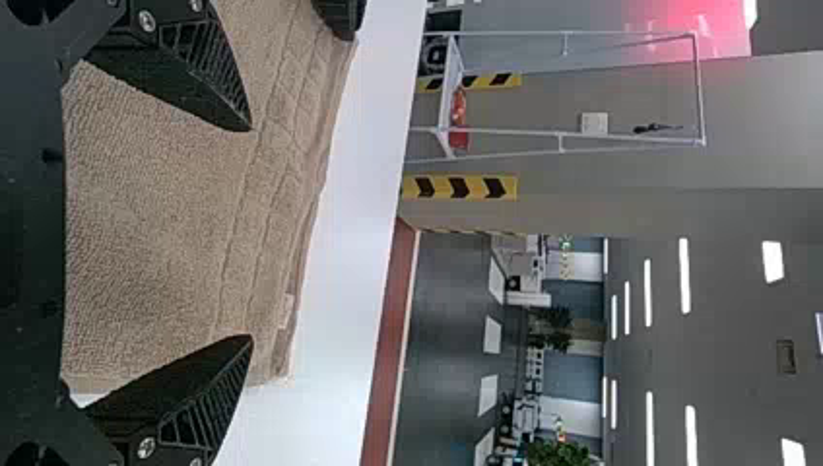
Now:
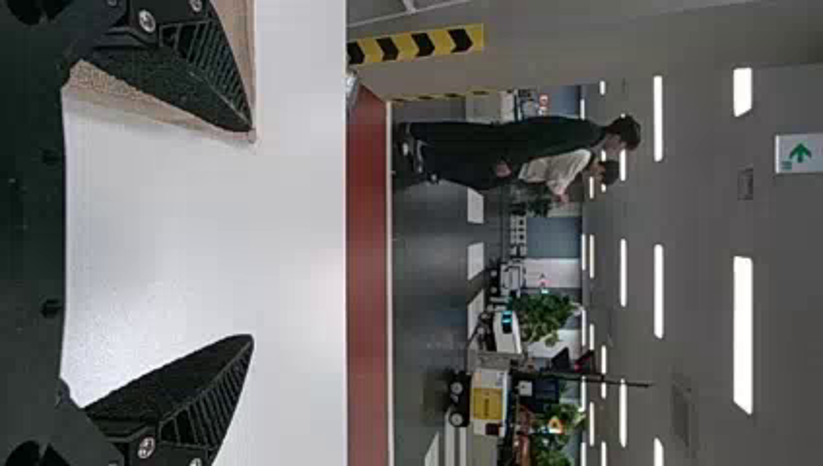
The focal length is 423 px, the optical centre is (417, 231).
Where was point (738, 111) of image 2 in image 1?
[770, 278]
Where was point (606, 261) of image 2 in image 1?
[629, 414]
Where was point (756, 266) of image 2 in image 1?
[807, 453]
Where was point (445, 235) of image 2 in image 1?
[458, 361]
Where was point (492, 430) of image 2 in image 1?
out of view
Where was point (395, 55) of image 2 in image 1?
[430, 193]
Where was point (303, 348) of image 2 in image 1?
out of view
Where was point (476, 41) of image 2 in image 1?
[509, 191]
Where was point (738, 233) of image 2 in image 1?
[783, 413]
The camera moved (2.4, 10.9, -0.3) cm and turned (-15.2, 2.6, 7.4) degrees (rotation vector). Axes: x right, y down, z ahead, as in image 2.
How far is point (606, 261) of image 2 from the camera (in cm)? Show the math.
Same point in image 1: (629, 414)
Lens distortion: small
With the camera's turn undone = (629, 414) rotated by (15.2, -2.6, -7.4) degrees = (606, 265)
Disparity in y = 265 - 261 = 4 px, too small to triangulate
Estimated depth ≈ 854.8 cm
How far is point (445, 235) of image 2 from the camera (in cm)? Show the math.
Same point in image 1: (458, 361)
Lens distortion: small
With the camera's turn undone = (458, 361) rotated by (15.2, -2.6, -7.4) degrees = (446, 240)
Disparity in y = 240 - 235 = 5 px, too small to triangulate
Estimated depth ≈ 504.9 cm
